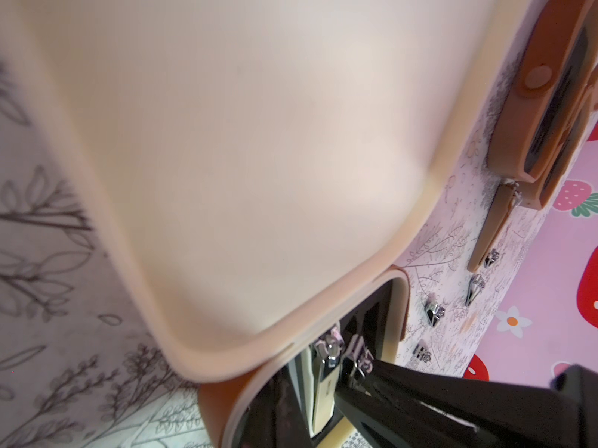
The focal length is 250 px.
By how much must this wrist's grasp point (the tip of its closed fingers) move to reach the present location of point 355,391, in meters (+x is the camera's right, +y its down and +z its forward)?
(0.033, 0.017, 0.019)

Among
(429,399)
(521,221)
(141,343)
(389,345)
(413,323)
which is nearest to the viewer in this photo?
(141,343)

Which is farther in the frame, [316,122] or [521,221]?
[521,221]

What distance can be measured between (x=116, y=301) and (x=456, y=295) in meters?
0.308

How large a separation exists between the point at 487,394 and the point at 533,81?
0.175m

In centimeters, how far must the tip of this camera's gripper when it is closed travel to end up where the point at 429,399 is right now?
5.9

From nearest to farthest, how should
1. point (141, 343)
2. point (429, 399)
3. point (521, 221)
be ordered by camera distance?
1. point (141, 343)
2. point (429, 399)
3. point (521, 221)

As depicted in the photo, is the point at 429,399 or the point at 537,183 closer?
the point at 429,399

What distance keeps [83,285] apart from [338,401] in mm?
114

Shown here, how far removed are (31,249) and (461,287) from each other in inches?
13.03

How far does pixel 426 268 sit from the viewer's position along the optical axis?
0.625 ft

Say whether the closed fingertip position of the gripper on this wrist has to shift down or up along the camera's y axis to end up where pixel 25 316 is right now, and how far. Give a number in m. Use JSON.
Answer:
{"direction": "up", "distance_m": 0.035}

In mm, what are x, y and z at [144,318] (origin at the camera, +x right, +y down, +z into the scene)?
(-41, 24, 63)

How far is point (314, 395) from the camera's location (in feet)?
0.372

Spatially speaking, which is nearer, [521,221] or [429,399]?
[429,399]

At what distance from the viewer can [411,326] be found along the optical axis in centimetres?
21.3

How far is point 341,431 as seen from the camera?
0.143 metres

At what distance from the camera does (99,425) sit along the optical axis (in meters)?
0.064

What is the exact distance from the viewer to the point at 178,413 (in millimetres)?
81

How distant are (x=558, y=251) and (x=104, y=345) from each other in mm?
783

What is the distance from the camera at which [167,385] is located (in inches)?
2.93

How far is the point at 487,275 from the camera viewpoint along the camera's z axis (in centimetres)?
34.9

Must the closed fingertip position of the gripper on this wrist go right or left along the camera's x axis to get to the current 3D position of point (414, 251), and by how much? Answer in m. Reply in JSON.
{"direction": "right", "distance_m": 0.080}

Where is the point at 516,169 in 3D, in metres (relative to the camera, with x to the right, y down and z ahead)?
(0.152, -0.036, 0.192)

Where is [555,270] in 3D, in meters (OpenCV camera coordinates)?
(0.535, 0.092, 0.573)

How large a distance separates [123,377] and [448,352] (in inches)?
16.31

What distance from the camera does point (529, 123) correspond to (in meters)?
0.174
